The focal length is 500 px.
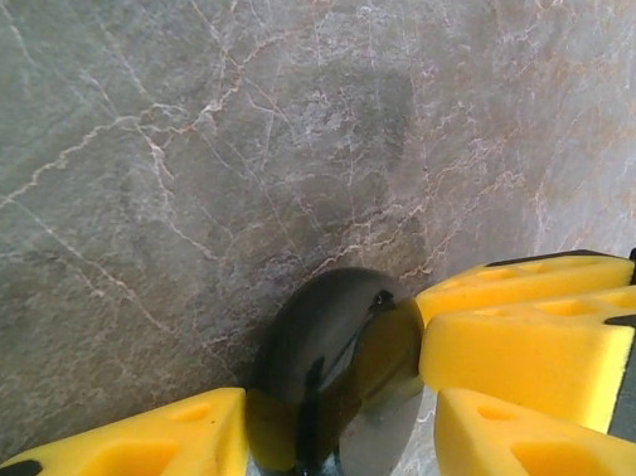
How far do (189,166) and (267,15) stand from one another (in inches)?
1.27

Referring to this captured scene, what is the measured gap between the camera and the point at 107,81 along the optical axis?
0.238ft

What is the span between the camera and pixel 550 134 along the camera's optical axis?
0.673 ft

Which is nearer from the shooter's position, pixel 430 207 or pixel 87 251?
pixel 87 251

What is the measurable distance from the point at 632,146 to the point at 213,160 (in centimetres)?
32.6

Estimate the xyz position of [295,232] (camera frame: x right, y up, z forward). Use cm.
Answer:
(-0.5, 0.1, 10.5)

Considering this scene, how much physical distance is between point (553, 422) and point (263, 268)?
5.8 centimetres

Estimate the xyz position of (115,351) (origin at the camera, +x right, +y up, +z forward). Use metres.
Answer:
(-0.032, -0.018, 0.080)

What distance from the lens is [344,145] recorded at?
0.112 metres

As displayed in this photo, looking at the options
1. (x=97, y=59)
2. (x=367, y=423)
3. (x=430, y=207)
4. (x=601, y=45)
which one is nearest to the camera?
(x=97, y=59)

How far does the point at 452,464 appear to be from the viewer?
0.081 m

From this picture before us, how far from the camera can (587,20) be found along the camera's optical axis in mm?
218

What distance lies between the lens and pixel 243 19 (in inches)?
3.44

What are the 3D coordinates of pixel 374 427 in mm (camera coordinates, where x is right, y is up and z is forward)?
(11, -38, 100)

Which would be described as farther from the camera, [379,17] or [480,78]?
[480,78]

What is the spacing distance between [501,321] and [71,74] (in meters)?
0.086

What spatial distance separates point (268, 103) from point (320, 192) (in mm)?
23

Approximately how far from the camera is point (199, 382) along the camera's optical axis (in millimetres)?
93

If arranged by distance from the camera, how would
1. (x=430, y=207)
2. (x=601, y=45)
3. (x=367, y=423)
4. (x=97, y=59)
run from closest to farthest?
(x=97, y=59), (x=367, y=423), (x=430, y=207), (x=601, y=45)

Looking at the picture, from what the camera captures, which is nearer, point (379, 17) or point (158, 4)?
point (158, 4)

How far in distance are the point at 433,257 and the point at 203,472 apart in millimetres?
99

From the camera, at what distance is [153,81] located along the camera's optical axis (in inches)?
3.05

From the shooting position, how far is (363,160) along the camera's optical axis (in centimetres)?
11.8
